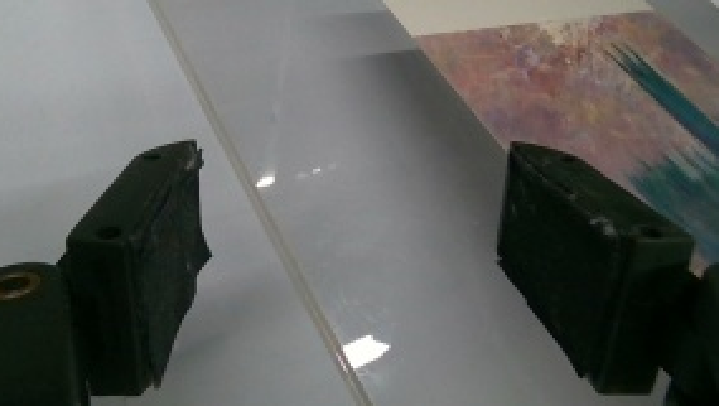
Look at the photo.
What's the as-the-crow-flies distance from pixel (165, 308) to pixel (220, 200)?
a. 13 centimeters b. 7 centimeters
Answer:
b
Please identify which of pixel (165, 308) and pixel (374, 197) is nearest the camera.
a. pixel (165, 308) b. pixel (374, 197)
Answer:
a
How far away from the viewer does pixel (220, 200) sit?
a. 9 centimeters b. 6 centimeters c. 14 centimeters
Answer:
c
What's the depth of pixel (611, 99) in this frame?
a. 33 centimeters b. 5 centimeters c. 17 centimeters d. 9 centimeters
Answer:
c
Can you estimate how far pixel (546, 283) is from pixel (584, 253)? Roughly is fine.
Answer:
1 centimeter
